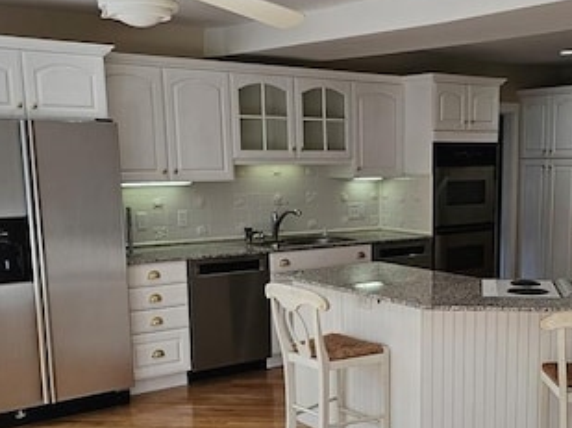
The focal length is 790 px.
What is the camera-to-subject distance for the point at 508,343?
3.64m

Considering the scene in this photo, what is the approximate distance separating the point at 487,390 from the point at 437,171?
3210 millimetres

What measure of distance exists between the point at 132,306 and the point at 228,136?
143 cm

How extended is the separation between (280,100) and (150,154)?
1.14 metres

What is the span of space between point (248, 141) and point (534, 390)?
314 cm

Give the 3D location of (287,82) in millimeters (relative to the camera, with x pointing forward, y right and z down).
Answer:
(6209, 31, -984)

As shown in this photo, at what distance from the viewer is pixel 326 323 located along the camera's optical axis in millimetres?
4477

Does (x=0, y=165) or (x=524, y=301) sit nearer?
(x=524, y=301)

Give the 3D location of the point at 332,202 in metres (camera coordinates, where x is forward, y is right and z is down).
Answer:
(6.87, 0.40, -0.09)

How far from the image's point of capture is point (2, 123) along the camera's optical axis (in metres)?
4.69

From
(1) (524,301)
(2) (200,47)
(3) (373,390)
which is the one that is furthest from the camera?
(2) (200,47)

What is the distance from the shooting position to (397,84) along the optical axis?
6.78 metres

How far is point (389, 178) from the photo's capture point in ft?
22.8

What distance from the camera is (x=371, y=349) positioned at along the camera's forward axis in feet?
12.8

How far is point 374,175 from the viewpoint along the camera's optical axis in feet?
22.0

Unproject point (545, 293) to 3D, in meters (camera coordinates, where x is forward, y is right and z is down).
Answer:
(3.65, 1.23, 0.37)

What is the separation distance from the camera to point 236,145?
596 cm

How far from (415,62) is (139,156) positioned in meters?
2.97

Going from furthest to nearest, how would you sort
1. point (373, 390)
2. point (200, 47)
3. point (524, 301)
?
point (200, 47), point (373, 390), point (524, 301)

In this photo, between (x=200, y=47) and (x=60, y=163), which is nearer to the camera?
(x=60, y=163)

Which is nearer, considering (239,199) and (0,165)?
(0,165)

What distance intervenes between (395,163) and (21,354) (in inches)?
134

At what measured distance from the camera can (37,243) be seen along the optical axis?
480 centimetres
